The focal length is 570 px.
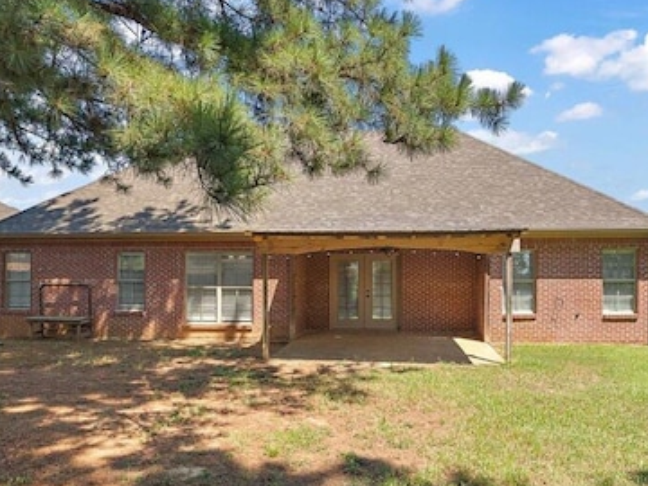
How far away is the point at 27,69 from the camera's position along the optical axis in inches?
168

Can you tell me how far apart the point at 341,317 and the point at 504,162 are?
19.7 feet

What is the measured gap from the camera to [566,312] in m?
12.7

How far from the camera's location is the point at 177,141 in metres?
4.07

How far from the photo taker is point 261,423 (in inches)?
244

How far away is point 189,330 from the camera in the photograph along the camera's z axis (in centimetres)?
1378

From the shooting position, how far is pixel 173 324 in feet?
45.4

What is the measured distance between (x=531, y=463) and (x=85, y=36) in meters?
4.79

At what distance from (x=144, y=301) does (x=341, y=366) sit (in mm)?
6241

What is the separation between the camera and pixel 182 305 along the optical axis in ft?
45.5

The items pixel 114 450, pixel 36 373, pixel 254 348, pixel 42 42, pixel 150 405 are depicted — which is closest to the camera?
pixel 42 42

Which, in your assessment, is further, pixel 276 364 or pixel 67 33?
pixel 276 364

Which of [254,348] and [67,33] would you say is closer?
[67,33]

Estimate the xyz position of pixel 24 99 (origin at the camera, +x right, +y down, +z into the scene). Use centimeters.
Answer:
(-281, -133, 561)

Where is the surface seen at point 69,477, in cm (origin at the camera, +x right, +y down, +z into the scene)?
(-202, 187, 452)

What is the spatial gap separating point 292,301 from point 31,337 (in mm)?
6372

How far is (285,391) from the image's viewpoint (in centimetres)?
789

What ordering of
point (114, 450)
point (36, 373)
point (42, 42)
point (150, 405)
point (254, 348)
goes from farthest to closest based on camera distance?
point (254, 348) → point (36, 373) → point (150, 405) → point (114, 450) → point (42, 42)

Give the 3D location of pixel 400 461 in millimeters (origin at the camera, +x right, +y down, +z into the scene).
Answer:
(664, 1899, 4846)

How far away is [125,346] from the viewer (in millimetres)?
12694

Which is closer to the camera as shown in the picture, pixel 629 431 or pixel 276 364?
pixel 629 431

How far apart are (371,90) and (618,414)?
446cm

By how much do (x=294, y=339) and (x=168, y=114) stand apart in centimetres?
979
